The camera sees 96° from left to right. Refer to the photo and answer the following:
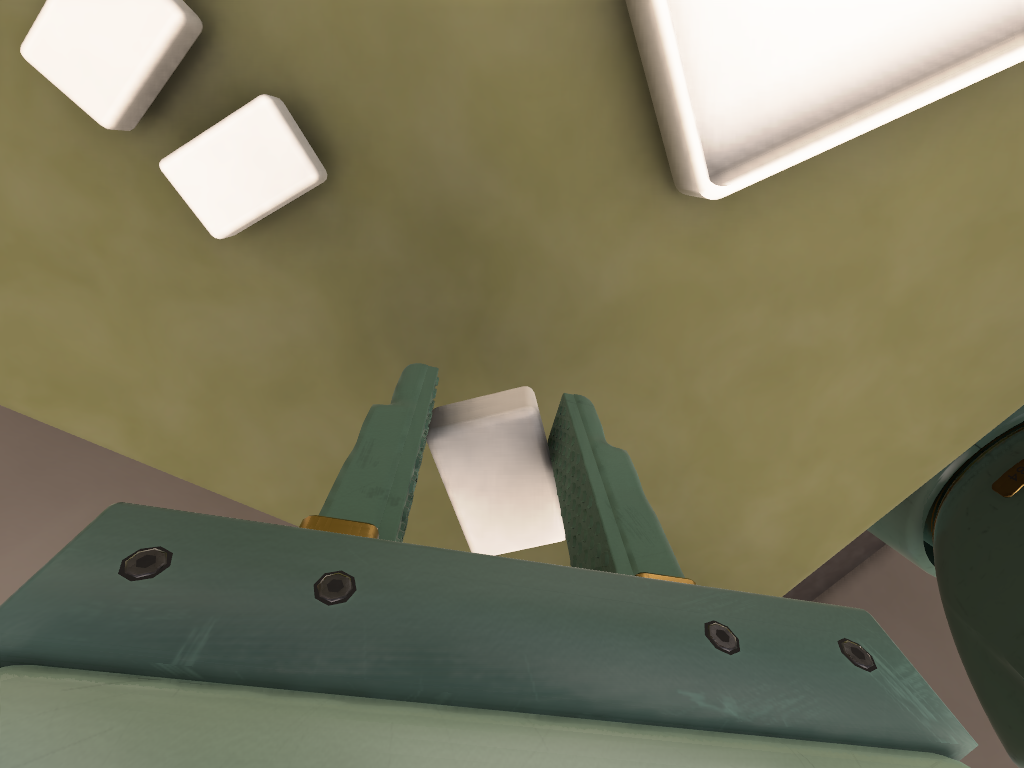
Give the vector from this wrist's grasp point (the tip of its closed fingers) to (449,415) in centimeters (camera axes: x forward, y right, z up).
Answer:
(-1.0, -1.4, -0.3)

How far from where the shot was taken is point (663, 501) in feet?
0.869

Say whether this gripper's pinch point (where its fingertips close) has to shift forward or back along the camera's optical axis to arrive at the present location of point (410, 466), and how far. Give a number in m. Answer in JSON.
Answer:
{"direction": "back", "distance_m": 0.054}

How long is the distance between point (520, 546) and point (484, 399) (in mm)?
53

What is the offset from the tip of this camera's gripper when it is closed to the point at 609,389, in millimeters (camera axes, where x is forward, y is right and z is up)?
(79, 54, 4)

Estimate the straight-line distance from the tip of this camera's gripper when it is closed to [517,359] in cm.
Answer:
7.2

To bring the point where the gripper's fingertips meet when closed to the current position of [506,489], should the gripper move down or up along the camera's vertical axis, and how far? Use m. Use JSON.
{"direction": "down", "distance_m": 0.026}

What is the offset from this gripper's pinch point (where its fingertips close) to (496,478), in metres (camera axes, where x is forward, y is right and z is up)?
(-0.008, 0.001, -0.022)

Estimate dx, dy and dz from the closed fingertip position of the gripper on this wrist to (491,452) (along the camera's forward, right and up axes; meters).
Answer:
(-0.013, -0.001, -0.014)

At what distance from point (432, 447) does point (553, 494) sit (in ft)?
0.137

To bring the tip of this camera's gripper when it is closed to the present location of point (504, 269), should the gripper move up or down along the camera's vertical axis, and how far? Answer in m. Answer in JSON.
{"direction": "up", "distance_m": 0.058}

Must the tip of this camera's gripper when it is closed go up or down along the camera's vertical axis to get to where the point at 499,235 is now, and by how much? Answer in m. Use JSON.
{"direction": "up", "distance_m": 0.070}

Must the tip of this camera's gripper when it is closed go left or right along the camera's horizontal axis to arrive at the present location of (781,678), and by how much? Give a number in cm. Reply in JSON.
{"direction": "right", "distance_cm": 3.9}

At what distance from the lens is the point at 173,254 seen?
7.64 inches

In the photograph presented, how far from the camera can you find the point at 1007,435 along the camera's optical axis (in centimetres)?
52.1

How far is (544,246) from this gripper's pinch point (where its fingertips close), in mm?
83

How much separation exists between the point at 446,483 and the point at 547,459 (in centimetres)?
3.3

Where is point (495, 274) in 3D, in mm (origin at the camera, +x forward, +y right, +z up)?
(203, -7, 48)

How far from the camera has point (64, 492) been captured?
2.929 feet

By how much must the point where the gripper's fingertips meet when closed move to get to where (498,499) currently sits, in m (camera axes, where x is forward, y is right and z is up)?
(-0.005, 0.001, -0.030)
